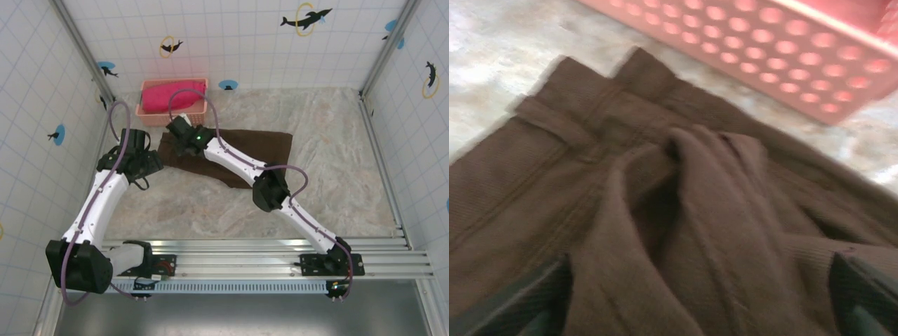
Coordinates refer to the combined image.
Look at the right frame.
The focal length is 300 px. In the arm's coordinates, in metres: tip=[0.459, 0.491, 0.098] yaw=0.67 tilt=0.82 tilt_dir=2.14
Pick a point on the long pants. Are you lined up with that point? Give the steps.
Long pants: at (563, 166)
Going straight down, the gripper lands at: (693, 269)
Error right in the picture ~ -0.066 m
Error up in the picture ~ 0.051 m
Picture right, in the arm's axes = (cos(yaw), sin(yaw)) = (cos(0.67), sin(0.67)) = (0.784, 0.621)
Picture up, in the arm's axes = (-sin(yaw), cos(yaw)) = (-0.621, 0.784)
Move = error right * picture right + error up * picture up = -0.066 * (0.784, 0.621) + 0.051 * (-0.621, 0.784) = (-0.083, -0.001) m
Goal = tip + move = (0.459, 0.491) + (-0.083, -0.001) = (0.376, 0.490) m
Distance to move = sqrt((-0.083)**2 + (-0.001)**2) = 0.083 m
Lined up (within 0.02 m)? 0.083 >= 0.02, so no
